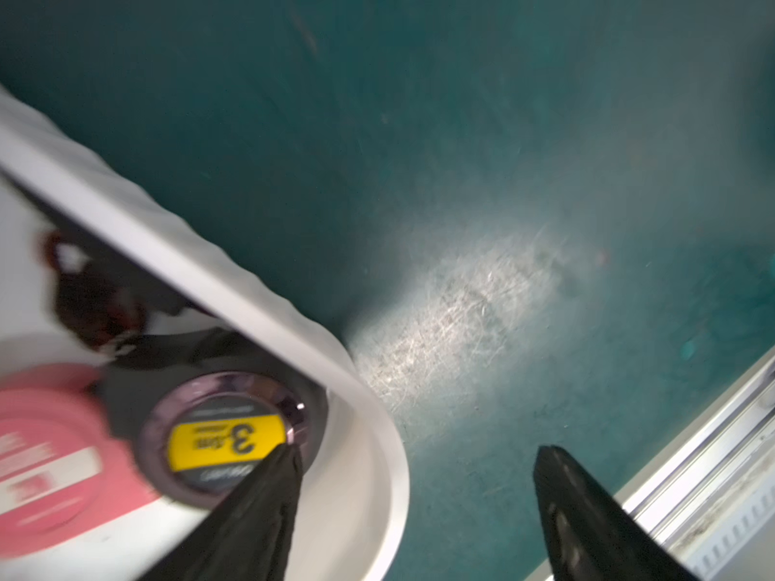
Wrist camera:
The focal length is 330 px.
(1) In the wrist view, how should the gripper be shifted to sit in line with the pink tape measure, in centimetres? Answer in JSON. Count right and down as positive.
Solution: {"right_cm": -12.3, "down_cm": 1.6}
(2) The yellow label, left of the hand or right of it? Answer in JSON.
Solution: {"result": "left"}
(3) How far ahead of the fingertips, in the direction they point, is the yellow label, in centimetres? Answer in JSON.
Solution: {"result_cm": 1.2}
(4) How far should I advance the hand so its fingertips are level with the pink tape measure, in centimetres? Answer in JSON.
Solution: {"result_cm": 0.7}
